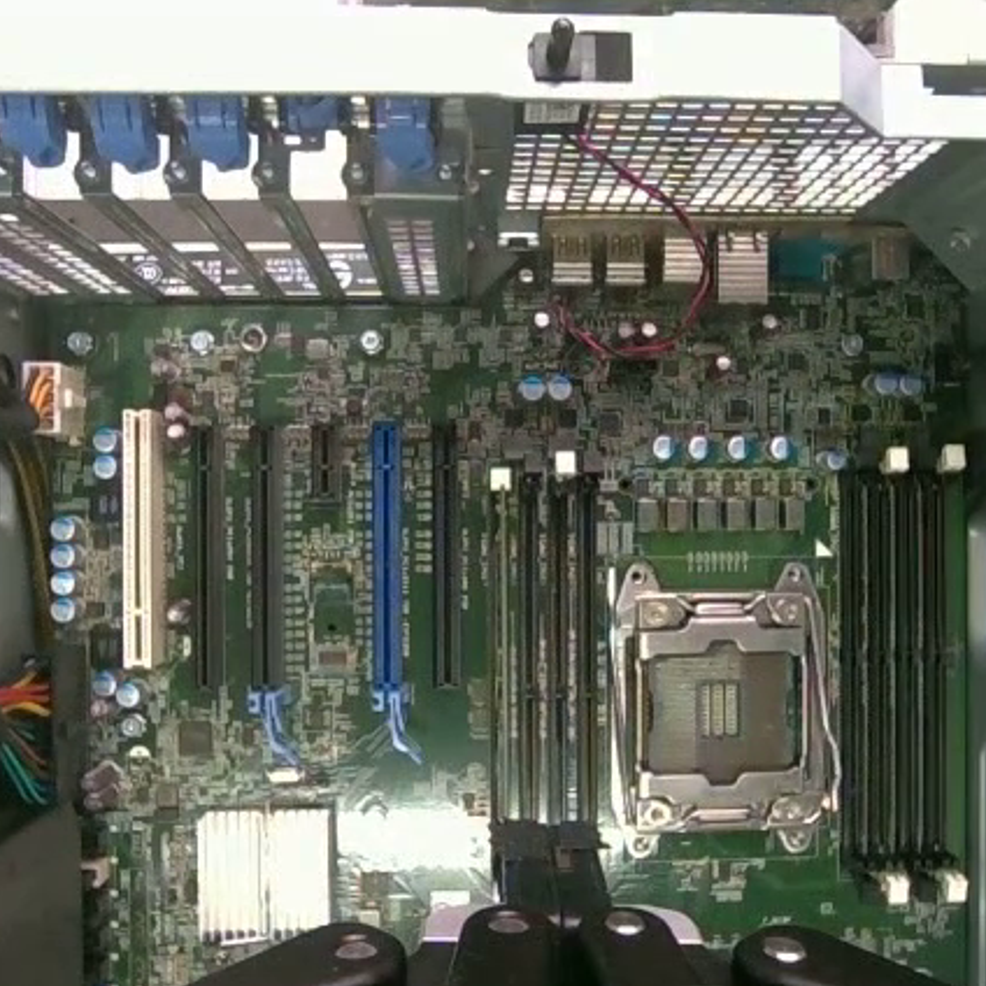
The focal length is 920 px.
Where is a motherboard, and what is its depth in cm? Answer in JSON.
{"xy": [424, 575], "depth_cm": 32.3}
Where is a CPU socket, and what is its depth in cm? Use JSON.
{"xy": [724, 745], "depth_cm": 32.4}
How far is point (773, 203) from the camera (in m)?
0.28
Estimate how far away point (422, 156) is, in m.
0.20
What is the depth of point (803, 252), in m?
0.32
